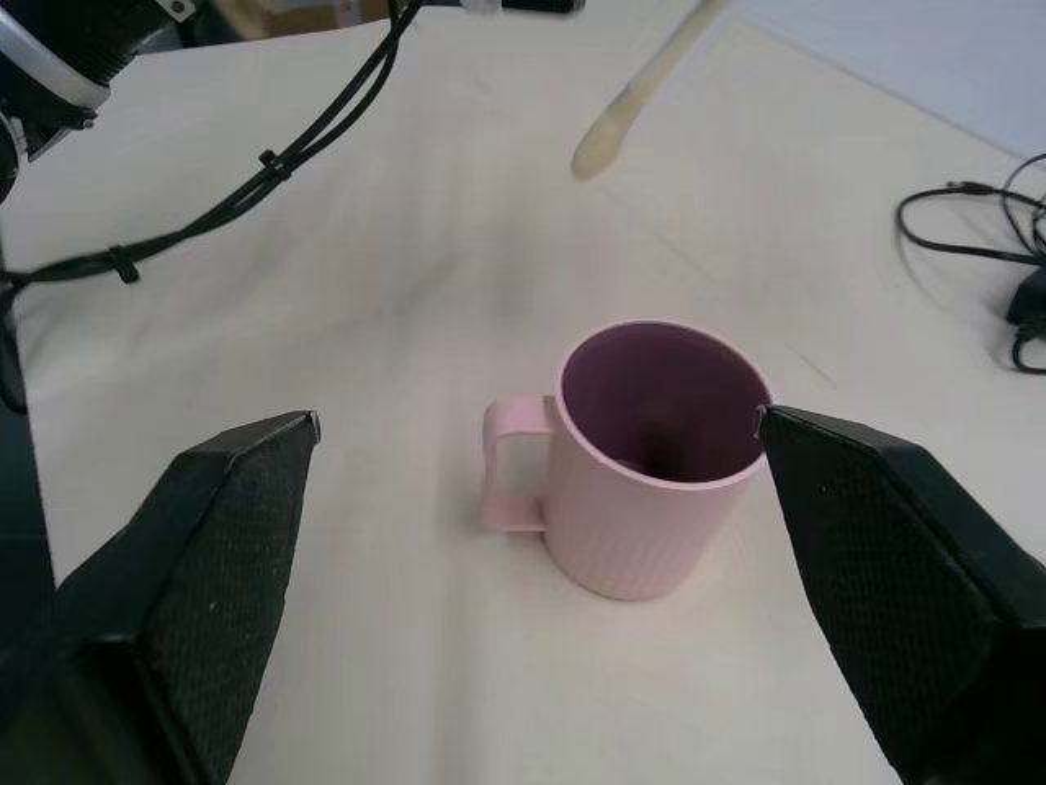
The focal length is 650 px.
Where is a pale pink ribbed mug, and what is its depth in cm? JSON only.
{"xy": [612, 527], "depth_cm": 23.3}
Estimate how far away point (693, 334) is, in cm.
23.9
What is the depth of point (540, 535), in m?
0.300
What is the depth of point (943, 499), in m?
0.067
